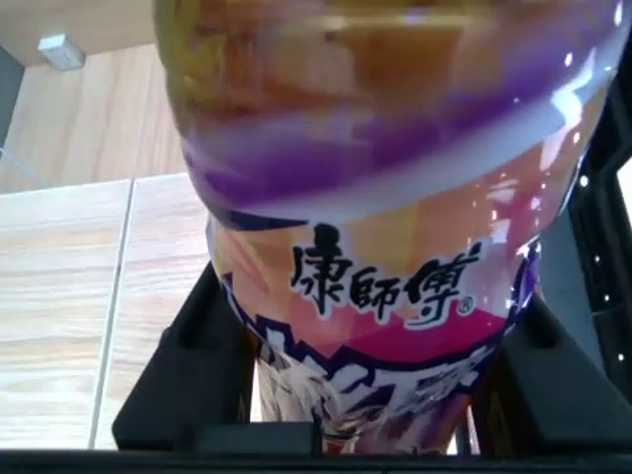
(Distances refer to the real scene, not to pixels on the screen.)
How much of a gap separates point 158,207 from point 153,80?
98.4 cm

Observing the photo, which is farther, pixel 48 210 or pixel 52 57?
pixel 52 57

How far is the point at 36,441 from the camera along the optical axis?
32.1 cm

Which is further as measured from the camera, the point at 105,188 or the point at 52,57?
the point at 52,57

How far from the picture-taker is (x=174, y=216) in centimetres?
36.1

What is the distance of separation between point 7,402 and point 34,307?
0.075 m

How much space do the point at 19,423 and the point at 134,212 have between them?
18.3cm

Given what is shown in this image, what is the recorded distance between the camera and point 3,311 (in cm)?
37.4

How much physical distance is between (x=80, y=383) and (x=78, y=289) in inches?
3.05

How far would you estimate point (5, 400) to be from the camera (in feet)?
1.120

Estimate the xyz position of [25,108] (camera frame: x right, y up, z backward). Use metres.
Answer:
(-0.855, 0.379, -1.280)

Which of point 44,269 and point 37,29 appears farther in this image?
point 37,29

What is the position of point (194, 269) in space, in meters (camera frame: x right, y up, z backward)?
(-0.094, -0.025, -0.337)

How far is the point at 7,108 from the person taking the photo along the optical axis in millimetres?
1263

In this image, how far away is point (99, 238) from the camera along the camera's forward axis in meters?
0.373

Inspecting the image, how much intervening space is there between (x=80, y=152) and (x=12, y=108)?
0.320 meters

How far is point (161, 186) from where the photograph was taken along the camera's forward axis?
37.6 cm

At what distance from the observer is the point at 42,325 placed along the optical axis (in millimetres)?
357

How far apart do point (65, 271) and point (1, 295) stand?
0.065 metres

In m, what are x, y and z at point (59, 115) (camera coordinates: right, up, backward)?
(-0.729, 0.348, -1.237)

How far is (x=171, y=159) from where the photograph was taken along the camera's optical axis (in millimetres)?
1083
